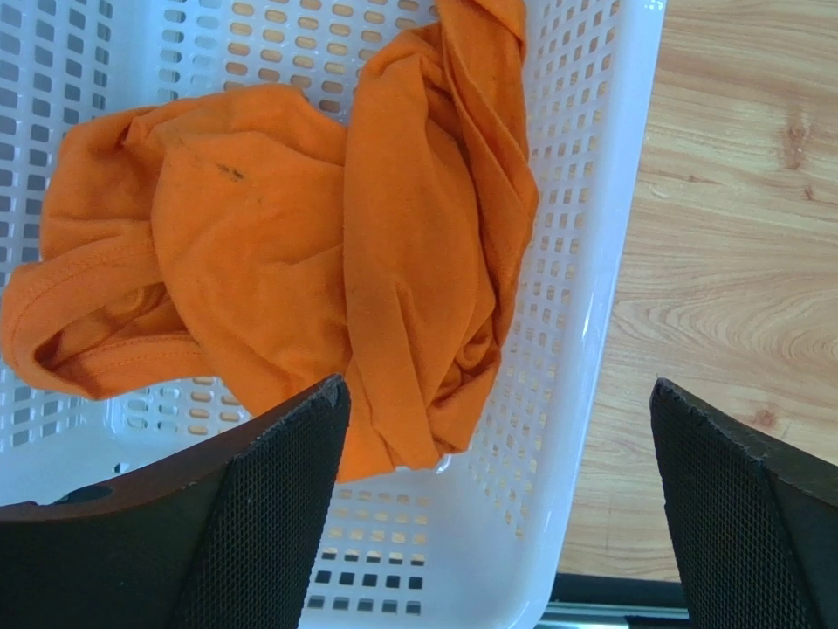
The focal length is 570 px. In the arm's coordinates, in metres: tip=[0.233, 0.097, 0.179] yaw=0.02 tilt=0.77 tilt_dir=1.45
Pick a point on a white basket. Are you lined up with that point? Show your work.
White basket: at (440, 549)
Going straight down, the gripper lands at: (469, 338)
Gap right in the image ~ -0.013 m
Gap up in the image ~ -0.108 m
Image right, in the arm's axes = (cos(yaw), sin(yaw)) = (cos(0.02), sin(0.02)) = (1.000, 0.020)
Image up, in the arm's axes = (-sin(yaw), cos(yaw)) = (-0.020, 1.000)
Move = gap right * image right + gap up * image up = -0.013 * (1.000, 0.020) + (-0.108) * (-0.020, 1.000) = (-0.011, -0.108) m
Target = tip + move = (0.233, 0.097) + (-0.011, -0.108) = (0.222, -0.011) m
Length of the move = sqrt((-0.011)**2 + (-0.108)**2) = 0.109 m
Lined up (within 0.02 m)? 0.109 >= 0.02, so no
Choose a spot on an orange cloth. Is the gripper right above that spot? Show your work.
Orange cloth: at (280, 247)
Going straight down, the gripper lands at: (469, 338)
Gap right in the image ~ -0.080 m
Gap up in the image ~ 0.039 m
Image right, in the arm's axes = (cos(yaw), sin(yaw)) = (cos(0.02), sin(0.02)) = (1.000, 0.020)
Image up, in the arm's axes = (-sin(yaw), cos(yaw)) = (-0.020, 1.000)
Move = gap right * image right + gap up * image up = -0.080 * (1.000, 0.020) + 0.039 * (-0.020, 1.000) = (-0.081, 0.037) m
Target = tip + move = (0.233, 0.097) + (-0.081, 0.037) = (0.152, 0.134) m
Length of the move = sqrt((-0.081)**2 + 0.037**2) = 0.089 m
Lined up (within 0.02 m)? 0.089 >= 0.02, so no
